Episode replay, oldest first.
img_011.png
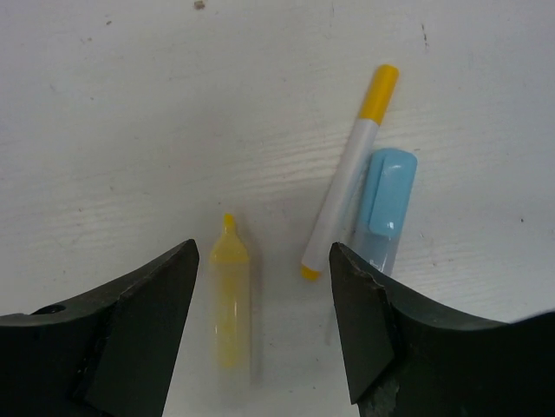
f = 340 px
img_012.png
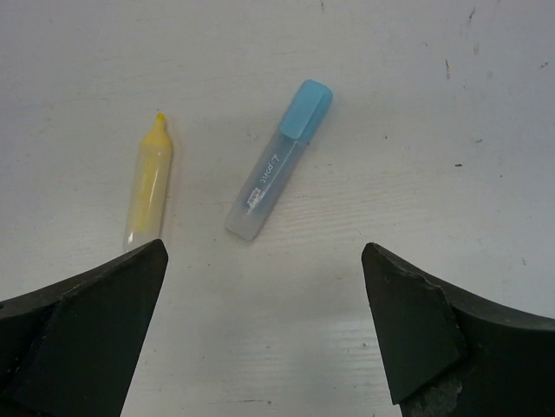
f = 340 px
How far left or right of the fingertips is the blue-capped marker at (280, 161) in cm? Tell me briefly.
0.8 centimetres right, more or less.
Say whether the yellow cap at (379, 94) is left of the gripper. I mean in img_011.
no
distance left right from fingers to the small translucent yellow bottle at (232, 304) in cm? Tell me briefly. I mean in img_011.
1.9 centimetres left, approximately.
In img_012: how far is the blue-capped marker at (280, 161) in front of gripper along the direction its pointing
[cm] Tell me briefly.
About 9.1 centimetres, forward only.
